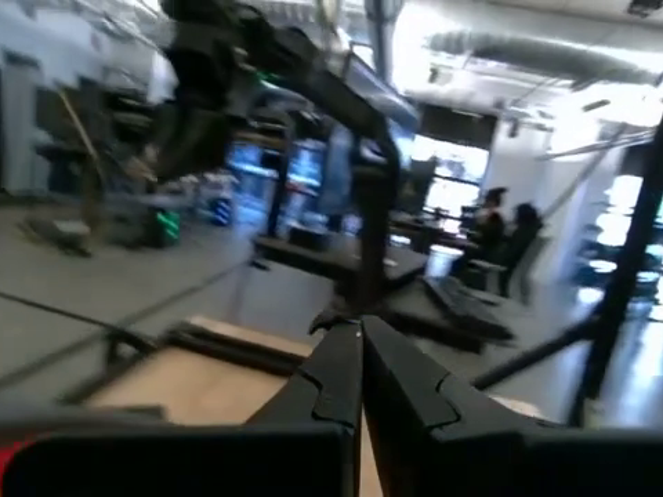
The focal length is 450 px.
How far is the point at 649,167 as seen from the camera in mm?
677

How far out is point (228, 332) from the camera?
0.92 meters

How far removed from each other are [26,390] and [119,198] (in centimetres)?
325.8

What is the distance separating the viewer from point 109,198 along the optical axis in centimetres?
483.5

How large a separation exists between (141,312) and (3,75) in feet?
11.02

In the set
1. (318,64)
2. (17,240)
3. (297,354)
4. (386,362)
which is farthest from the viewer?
(17,240)

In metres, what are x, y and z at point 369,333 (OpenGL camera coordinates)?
(0.008, -0.018, -0.095)

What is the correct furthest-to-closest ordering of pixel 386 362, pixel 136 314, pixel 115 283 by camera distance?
pixel 115 283 > pixel 136 314 > pixel 386 362

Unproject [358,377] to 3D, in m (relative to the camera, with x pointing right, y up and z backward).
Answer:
(0.004, -0.022, -0.076)

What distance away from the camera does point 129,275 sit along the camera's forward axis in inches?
152.91

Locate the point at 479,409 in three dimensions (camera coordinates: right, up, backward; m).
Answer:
(0.021, -0.023, -0.063)

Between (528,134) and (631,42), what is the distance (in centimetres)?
117.3

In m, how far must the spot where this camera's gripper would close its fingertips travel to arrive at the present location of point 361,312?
0.68

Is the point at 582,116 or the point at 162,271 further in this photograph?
the point at 582,116

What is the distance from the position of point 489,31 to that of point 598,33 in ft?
3.17

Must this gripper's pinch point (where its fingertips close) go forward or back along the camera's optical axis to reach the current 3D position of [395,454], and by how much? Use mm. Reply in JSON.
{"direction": "back", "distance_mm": 34}

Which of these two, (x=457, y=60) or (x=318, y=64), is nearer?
(x=318, y=64)

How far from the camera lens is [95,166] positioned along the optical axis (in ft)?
15.47

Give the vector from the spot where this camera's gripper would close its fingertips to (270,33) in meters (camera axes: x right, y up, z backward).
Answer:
(-0.071, 0.246, -0.359)

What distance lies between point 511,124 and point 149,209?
4.15 m

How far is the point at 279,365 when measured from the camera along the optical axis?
0.82m

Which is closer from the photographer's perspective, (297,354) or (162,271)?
(297,354)

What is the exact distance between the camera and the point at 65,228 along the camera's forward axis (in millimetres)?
4464

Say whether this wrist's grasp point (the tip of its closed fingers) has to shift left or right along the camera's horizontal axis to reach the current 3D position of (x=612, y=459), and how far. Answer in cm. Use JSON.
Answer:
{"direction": "right", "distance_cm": 1.6}

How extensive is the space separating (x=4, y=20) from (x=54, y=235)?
237.1 centimetres

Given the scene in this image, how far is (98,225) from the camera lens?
4809 mm

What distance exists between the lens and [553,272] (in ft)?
15.53
